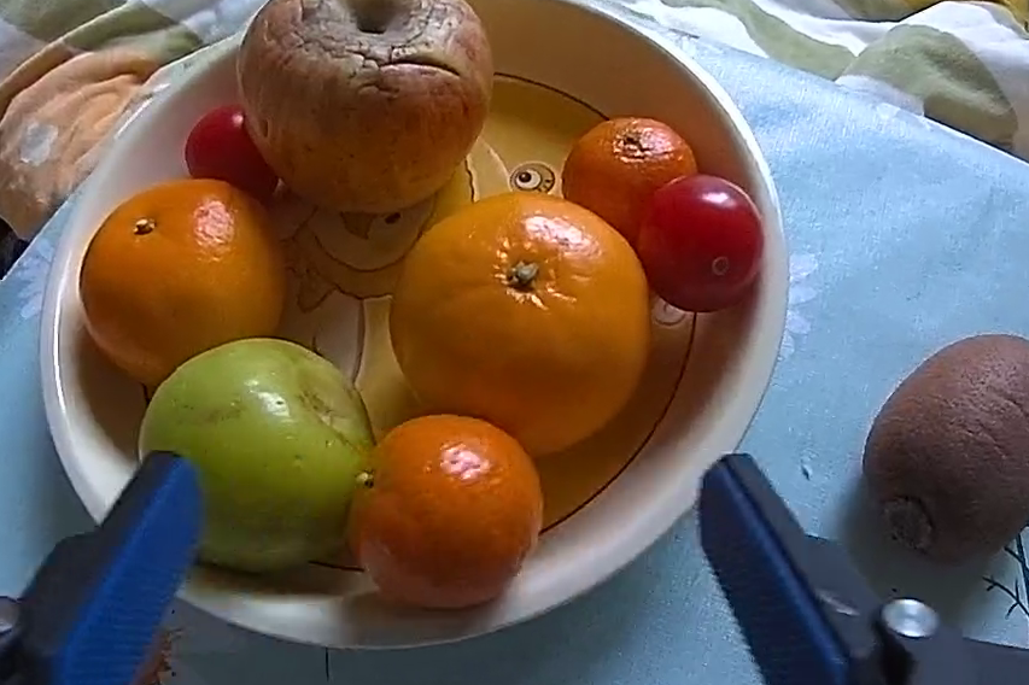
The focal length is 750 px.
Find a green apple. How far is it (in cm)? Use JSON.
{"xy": [270, 423], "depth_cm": 13.8}
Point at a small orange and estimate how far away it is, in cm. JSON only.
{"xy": [183, 270], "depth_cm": 16.7}
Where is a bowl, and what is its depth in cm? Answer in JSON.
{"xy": [572, 64], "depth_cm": 22.1}
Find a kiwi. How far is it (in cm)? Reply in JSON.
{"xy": [968, 450], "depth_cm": 12.7}
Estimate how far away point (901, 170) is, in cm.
20.3
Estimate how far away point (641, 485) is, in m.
0.147
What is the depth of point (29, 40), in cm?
62.1
